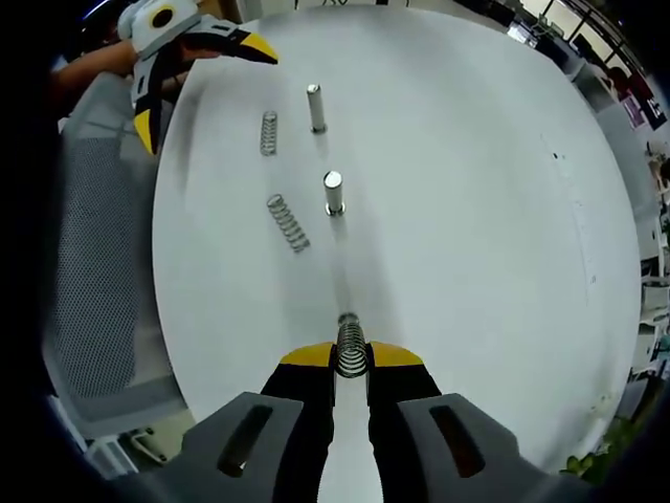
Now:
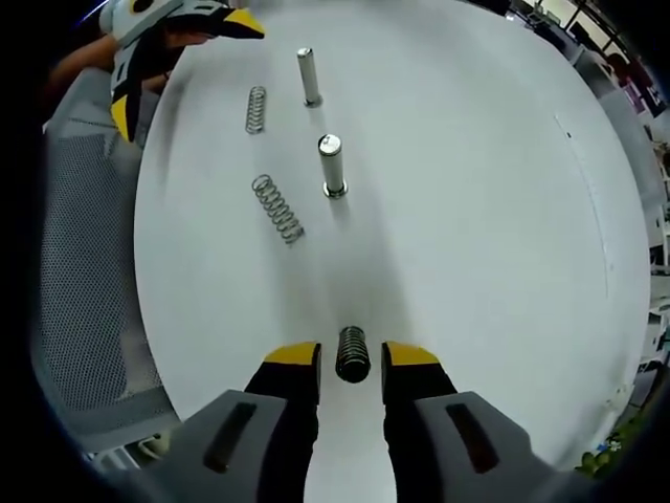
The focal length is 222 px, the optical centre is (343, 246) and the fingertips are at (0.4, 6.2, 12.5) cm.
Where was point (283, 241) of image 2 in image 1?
[292, 251]
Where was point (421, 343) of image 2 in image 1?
[406, 344]
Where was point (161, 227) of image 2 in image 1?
[180, 232]
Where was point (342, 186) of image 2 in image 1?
[341, 206]
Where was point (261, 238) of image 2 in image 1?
[271, 247]
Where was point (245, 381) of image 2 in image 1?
[260, 384]
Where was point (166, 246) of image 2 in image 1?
[185, 249]
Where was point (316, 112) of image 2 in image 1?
[321, 138]
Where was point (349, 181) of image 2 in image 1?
[347, 202]
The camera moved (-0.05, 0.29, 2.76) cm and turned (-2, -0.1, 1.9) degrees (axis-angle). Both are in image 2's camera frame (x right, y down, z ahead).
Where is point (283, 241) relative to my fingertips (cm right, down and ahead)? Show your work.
Match in image 1: (292, 251)
Lens distortion: small
Without the rotation = (292, 251) rotated by (2, 0.1, -1.9) degrees = (292, 245)
Parallax in x = 292 - 283 = 9 px, too small to triangulate
Depth: about 14.9 cm
Right of the camera = (x - centre x) * depth / focal length = (283 - 343) * 14.9 / 222 = -4.0 cm
Down from the camera = (y - centre y) * depth / focal length = (241 - 246) * 14.9 / 222 = -0.3 cm
From the fingertips = (right, down, depth) - fingertips = (-4.0, -0.3, 14.9) - (0.4, 6.2, 12.5) = (-4.4, -6.5, 2.4) cm
Between the fingers? no
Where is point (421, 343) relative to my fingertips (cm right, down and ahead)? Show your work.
Match in image 1: (406, 344)
Lens distortion: too large to triangulate
Depth: about 13.7 cm
Right of the camera: about 5.4 cm
Down from the camera: about 6.8 cm
From the fingertips = (right, down, depth) - fingertips = (5.4, 6.8, 13.7) - (0.4, 6.2, 12.5) = (5.0, 0.6, 1.2) cm
Between the fingers? no
